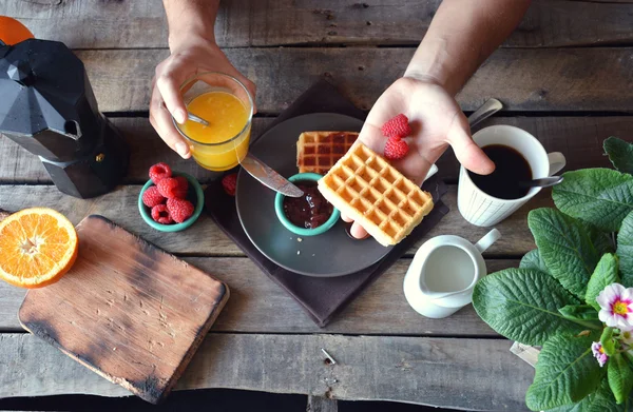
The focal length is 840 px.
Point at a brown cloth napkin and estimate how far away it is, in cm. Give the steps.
Location: (319, 287)
Edges: (308, 89), (325, 325)
Size in the image = sqrt((325 - 308)**2 + (325 - 89)**2) = 237 px
True size ~ 26.1 cm
Depth = focal length * true size / size in the image = 840 * 26.1 / 237 = 92.5 cm
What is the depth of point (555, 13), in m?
1.02
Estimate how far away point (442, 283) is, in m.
0.88
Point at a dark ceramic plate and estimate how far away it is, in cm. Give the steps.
Location: (268, 224)
Edges: (272, 128), (321, 275)
Size in the image = sqrt((321 - 272)**2 + (275 - 128)**2) = 155 px
True size ~ 17.2 cm
Depth = focal length * true size / size in the image = 840 * 17.2 / 155 = 93.2 cm
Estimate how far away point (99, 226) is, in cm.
93.5
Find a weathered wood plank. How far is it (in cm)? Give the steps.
Location: (127, 311)
Edges: (32, 290), (207, 332)
Size in the image = sqrt((207 - 32)**2 + (332 - 290)**2) = 180 px
True size ~ 19.5 cm
Depth = focal length * true size / size in the image = 840 * 19.5 / 180 = 91.0 cm
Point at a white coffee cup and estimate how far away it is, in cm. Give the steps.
Location: (495, 206)
Edges: (465, 218), (536, 138)
Size in the image = sqrt((536 - 465)**2 + (218 - 138)**2) = 107 px
True size ~ 11.3 cm
Depth = focal length * true size / size in the image = 840 * 11.3 / 107 = 88.7 cm
